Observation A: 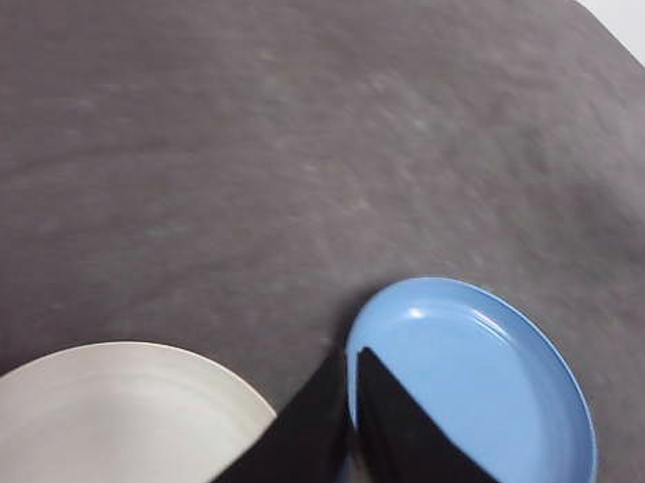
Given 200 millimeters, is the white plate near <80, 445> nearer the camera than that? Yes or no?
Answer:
no
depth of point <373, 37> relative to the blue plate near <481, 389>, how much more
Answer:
approximately 274 millimeters
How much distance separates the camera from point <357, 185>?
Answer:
approximately 577 millimeters
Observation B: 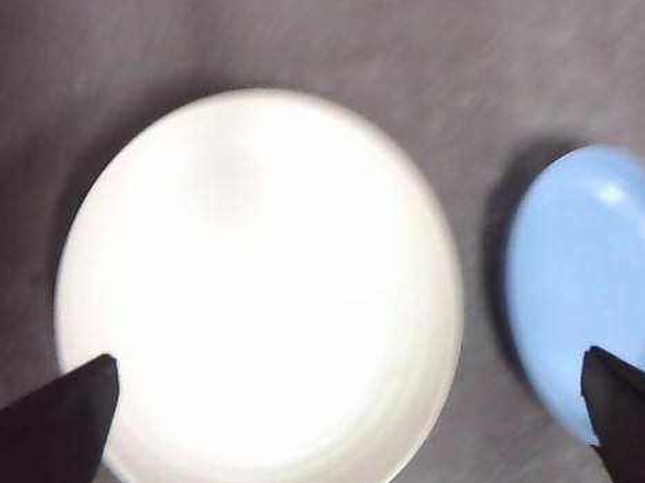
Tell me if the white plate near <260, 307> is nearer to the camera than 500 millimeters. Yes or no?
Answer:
yes
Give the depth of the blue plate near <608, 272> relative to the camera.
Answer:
approximately 439 millimeters
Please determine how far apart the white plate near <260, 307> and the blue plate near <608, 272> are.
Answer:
approximately 265 millimeters
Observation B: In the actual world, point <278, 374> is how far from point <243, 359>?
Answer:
approximately 20 millimeters
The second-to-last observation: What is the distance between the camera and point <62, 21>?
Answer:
approximately 565 millimeters
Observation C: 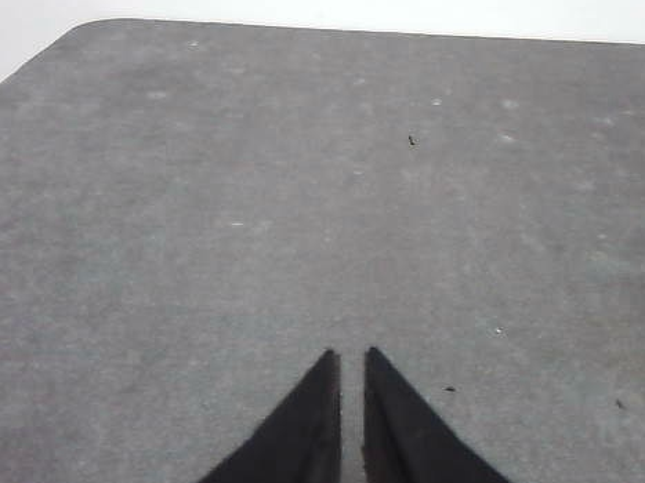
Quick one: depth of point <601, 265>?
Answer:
approximately 351 millimeters
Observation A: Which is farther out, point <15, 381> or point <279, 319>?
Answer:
point <279, 319>
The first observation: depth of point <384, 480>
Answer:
approximately 88 millimeters
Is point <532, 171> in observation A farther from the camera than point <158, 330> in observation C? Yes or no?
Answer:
yes
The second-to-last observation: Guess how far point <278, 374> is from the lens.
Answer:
approximately 317 millimeters
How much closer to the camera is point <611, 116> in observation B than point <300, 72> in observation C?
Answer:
118 millimeters
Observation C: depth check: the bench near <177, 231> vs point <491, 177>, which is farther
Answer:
point <491, 177>
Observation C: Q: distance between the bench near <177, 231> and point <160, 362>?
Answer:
approximately 105 millimeters
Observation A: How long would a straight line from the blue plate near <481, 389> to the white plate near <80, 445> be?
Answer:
approximately 279 millimeters
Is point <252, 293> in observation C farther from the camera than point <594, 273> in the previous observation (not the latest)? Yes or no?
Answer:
no
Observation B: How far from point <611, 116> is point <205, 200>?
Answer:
approximately 337 millimeters
